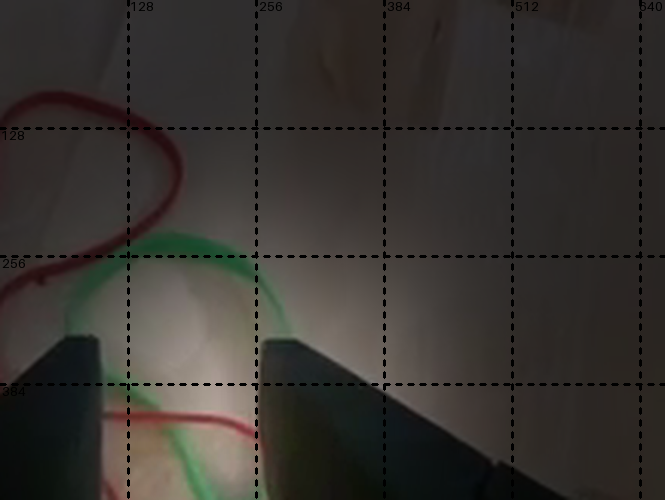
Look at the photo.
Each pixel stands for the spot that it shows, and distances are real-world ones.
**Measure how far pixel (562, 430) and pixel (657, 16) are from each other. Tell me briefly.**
Looks like 5.1 in.

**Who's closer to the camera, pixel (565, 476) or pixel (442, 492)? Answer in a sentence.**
Pixel (442, 492) is in front.

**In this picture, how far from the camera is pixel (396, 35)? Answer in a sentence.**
The depth is 11.0 in.

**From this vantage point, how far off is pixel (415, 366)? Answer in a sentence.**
It's roughly 9.5 in from the lens.

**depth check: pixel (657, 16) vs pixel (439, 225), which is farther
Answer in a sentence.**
Pixel (657, 16) sits farther back.

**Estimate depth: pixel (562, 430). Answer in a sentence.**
I'd estimate 9.6 in.

